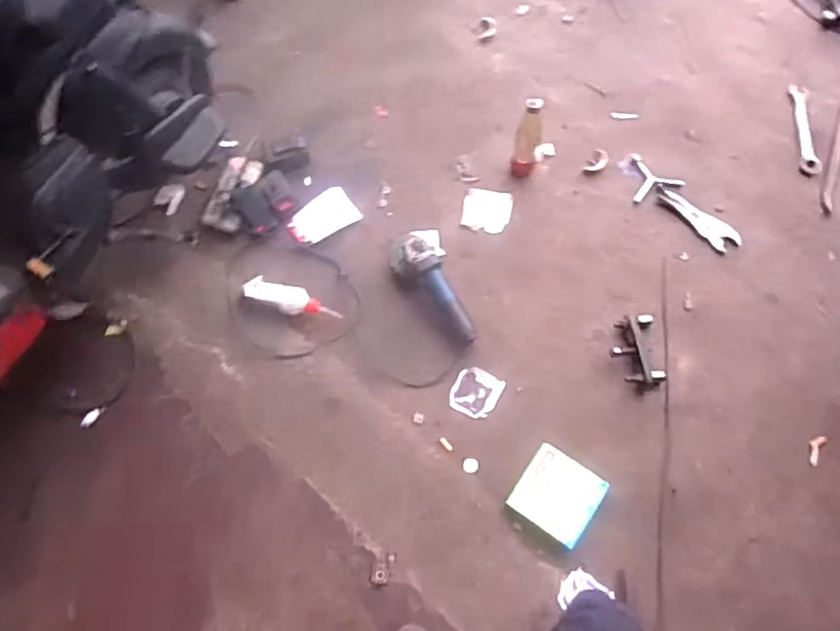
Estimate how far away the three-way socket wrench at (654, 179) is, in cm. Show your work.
Edge pixels: (630, 154), (684, 185)
Real span parallel to the image plane ≈ 15.4 cm
Span in the image = √((684 - 630)² + (185 - 154)²) = 62 px
Focal length ≈ 650 px
Distance = focal length × real span / span in the image = 650 × 15.4 / 62 = 161.5 cm
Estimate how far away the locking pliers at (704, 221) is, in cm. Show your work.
Edge pixels: (669, 189), (736, 247)
Real span parallel to the image plane ≈ 21.6 cm
Span in the image = √((736 - 669)² + (247 - 189)²) = 89 px
Distance = focal length × real span / span in the image = 650 × 21.6 / 89 = 157.8 cm
